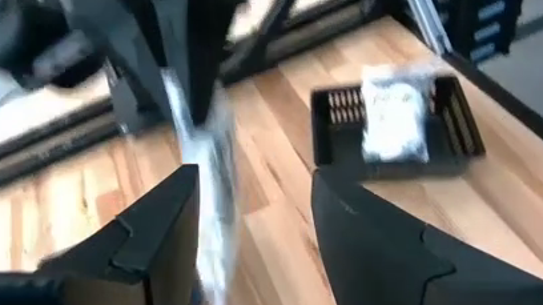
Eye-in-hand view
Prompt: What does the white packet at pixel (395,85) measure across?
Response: 6cm.

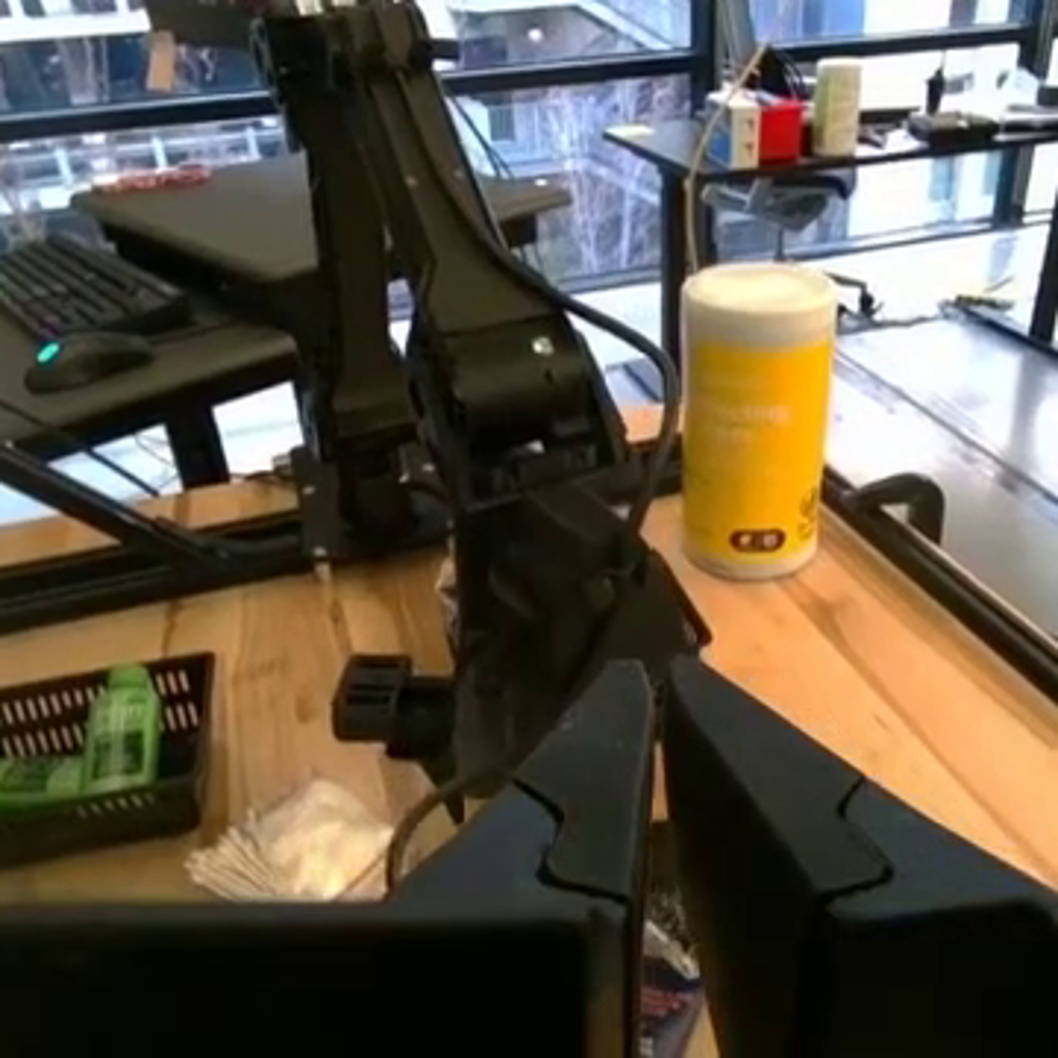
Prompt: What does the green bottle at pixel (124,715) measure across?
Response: 4cm.

